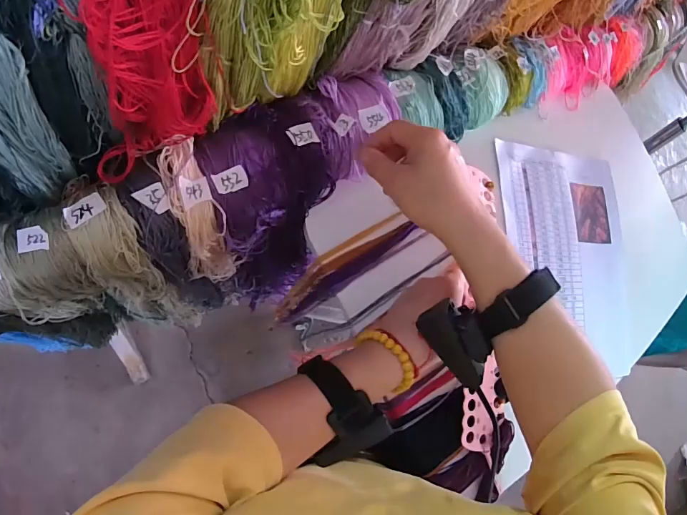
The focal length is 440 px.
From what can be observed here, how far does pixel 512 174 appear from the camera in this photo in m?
0.51

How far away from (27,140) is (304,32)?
0.673 feet

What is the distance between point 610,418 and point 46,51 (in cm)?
41.3

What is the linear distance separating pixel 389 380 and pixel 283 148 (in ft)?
0.67

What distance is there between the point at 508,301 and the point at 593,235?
32.9 cm

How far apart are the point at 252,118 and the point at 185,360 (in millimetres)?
1071

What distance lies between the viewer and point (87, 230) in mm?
282

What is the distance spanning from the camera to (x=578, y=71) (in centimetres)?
55.0

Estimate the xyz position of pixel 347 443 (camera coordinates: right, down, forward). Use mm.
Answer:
(7, 158, 353)

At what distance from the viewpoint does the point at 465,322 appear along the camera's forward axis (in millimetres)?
317

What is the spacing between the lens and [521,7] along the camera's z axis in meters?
0.39

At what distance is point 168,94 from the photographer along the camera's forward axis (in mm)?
252

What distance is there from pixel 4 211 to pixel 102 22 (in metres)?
0.19

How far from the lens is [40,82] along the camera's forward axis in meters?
0.20

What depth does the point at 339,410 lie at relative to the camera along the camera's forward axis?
1.028 ft

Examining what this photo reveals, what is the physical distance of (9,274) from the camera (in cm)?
25.4

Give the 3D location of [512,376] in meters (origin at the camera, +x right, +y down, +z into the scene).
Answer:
(0.130, 0.091, 0.311)

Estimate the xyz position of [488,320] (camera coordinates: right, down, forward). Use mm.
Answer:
(107, 46, 309)
